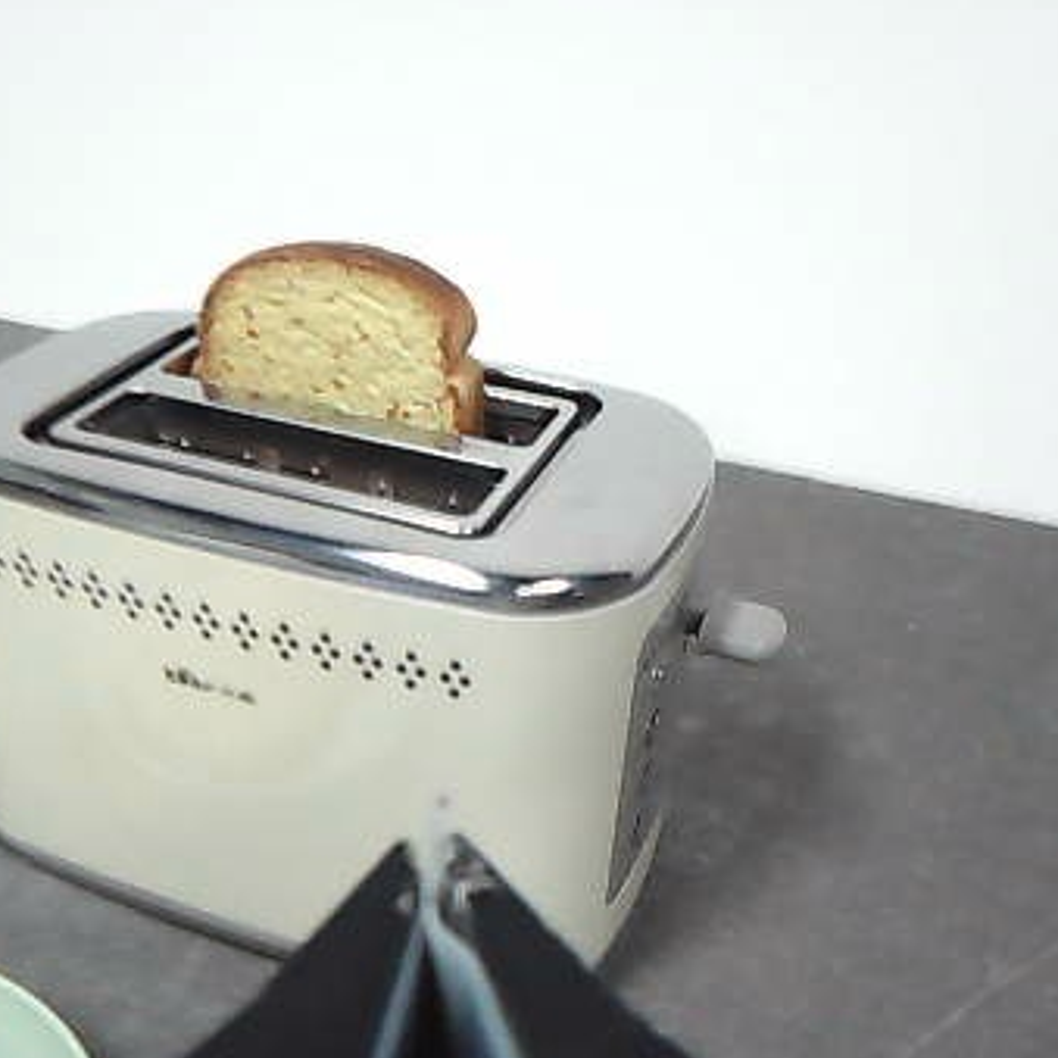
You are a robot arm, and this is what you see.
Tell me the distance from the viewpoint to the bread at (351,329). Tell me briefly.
That's 18.3 in.

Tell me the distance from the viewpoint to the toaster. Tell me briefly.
That's 16.4 in.

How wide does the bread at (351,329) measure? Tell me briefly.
Best guess: 2.1 in.

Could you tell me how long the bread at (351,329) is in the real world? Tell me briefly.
Around 3.6 in, longest side.

